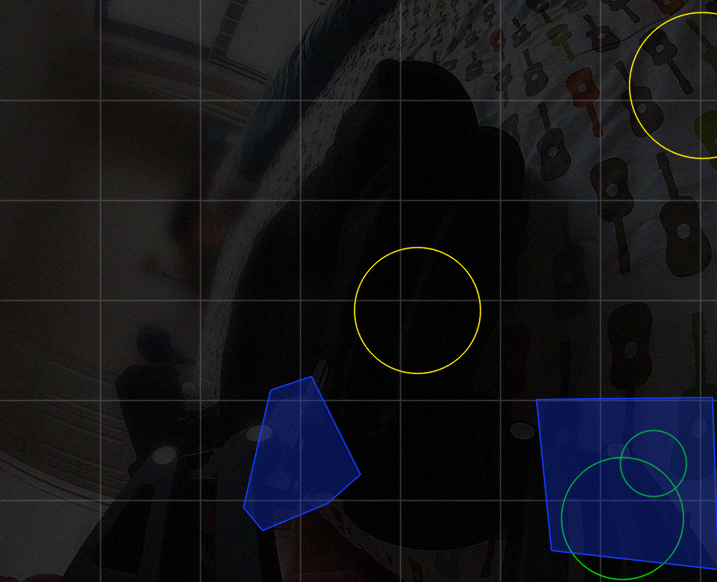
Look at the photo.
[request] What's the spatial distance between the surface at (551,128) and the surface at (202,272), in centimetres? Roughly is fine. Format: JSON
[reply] {"estimate_cm": 241}
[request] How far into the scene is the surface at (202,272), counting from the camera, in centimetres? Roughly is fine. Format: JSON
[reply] {"estimate_cm": 220}
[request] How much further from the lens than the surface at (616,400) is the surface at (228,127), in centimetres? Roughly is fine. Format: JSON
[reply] {"estimate_cm": 187}
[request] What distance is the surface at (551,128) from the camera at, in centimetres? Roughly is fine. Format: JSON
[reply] {"estimate_cm": 12}
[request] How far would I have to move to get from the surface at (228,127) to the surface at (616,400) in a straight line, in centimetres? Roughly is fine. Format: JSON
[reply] {"estimate_cm": 240}
